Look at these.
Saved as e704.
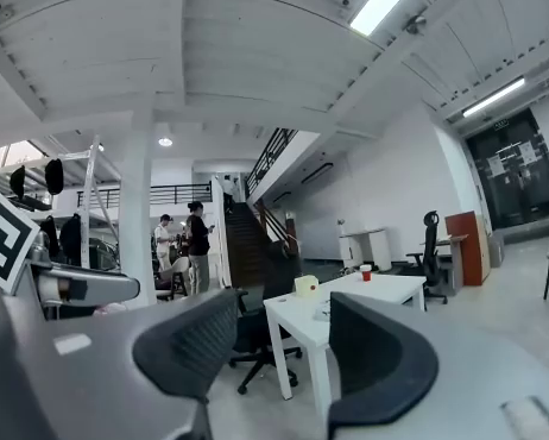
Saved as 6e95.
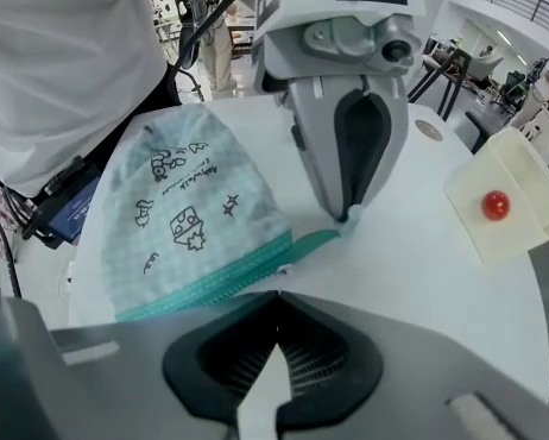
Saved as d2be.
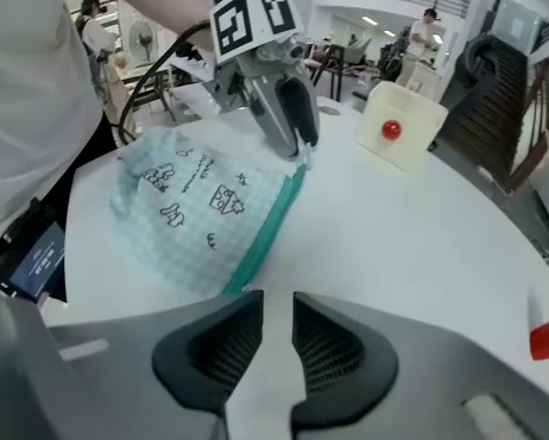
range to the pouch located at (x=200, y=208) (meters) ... 0.15
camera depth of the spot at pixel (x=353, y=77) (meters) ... 3.17
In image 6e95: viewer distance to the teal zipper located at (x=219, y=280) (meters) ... 0.12
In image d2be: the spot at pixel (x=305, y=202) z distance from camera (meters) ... 0.19
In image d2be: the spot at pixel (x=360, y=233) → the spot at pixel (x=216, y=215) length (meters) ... 0.14
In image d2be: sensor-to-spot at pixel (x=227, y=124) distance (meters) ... 0.28
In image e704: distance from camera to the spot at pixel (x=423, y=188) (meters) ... 2.23
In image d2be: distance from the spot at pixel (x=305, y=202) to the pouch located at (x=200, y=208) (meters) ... 0.11
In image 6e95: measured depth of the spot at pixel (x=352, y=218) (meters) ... 0.13
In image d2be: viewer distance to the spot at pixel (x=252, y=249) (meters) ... 0.14
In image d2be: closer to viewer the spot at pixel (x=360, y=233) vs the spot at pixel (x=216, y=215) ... spot at pixel (x=216, y=215)
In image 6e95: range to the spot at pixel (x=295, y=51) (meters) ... 0.07
